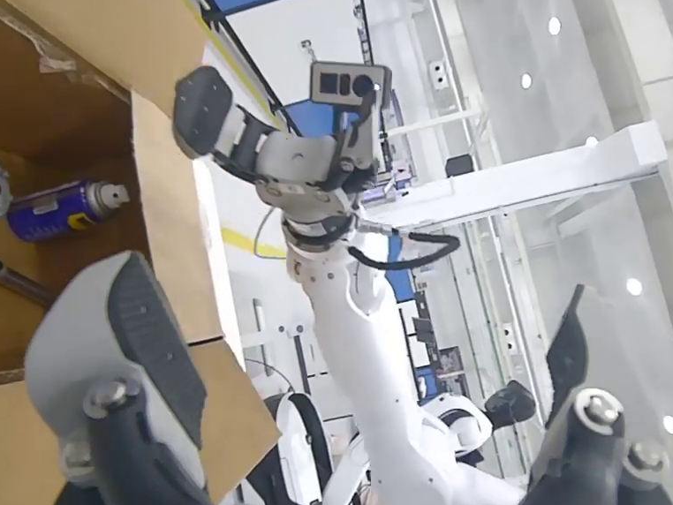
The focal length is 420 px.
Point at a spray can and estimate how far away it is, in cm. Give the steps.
Position in the image: (72, 207)
Edges: (10, 226), (127, 190)
Size in pixels = sqrt((127 - 10)^2 + (226 - 190)^2) = 122 px
Real size: about 11.9 cm
Depth = focal length * real size / size in pixels = 420 * 11.9 / 122 = 41.0 cm
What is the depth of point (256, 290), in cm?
280.8
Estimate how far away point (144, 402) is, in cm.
7.9
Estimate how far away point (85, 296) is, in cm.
8.9
